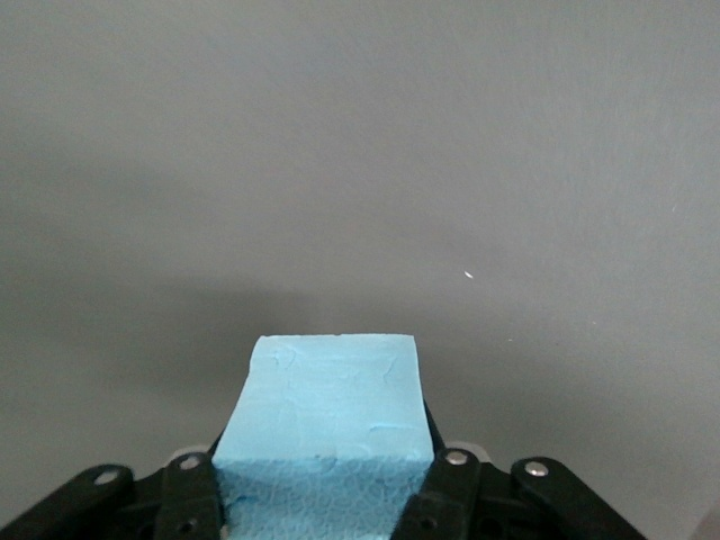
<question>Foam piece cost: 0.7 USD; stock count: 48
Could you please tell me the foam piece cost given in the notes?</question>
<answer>The foam piece cost is 0.7 USD.</answer>
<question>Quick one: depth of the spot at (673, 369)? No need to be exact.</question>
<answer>0.28 m</answer>
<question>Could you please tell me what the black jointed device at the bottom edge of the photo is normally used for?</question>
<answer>It is a gripper, which is normally used for grasping and holding objects.</answer>
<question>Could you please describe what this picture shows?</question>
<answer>A light blue, foam-like block sits between the black fingers of a gripper, in front of a plain grey surface with a few tiny white specks.</answer>
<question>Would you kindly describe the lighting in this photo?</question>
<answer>The lighting is dim and soft, with blurry shadows falling across the grey surface.</answer>
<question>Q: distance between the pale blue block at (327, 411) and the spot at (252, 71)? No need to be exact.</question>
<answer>0.17 m</answer>
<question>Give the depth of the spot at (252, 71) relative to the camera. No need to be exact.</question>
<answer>0.22 m</answer>
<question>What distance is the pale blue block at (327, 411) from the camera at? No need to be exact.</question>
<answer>0.13 m</answer>
